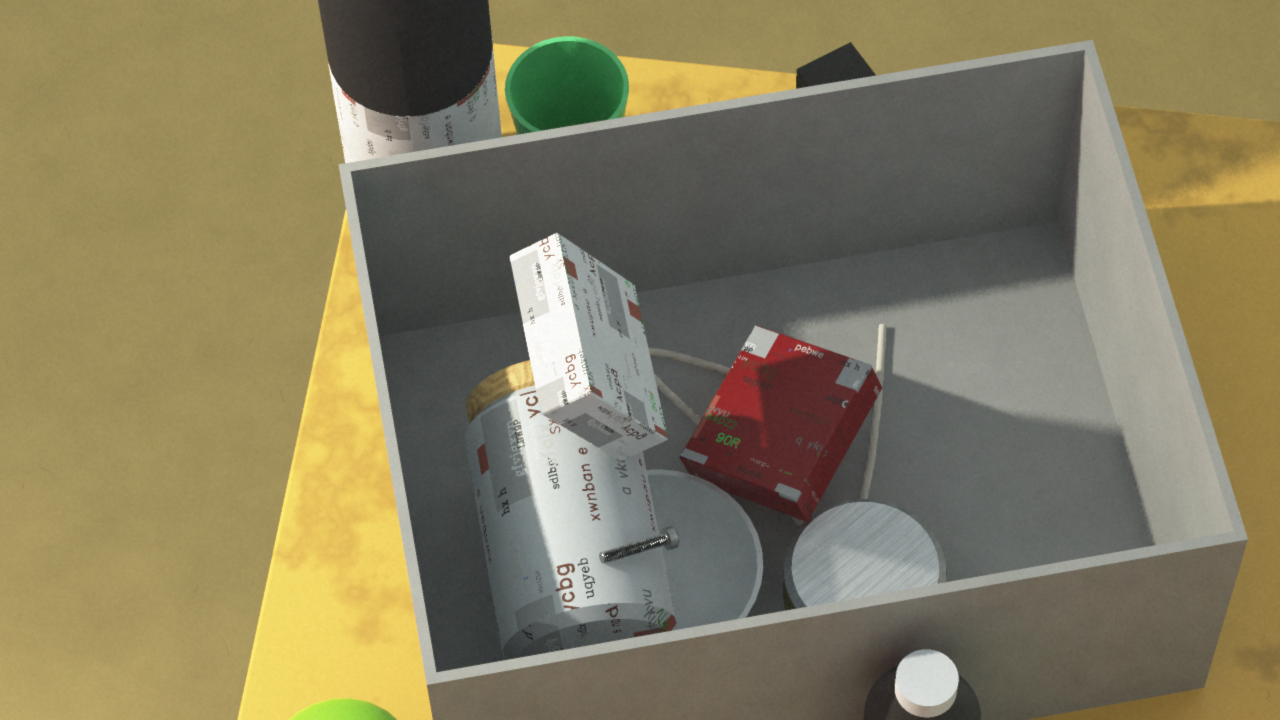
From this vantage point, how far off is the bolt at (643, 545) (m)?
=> Roughly 1.69 meters from the viewpoint.
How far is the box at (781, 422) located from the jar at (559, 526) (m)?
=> Close to 0.16 meters.
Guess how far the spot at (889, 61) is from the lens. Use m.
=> Roughly 2.75 meters from the viewpoint.
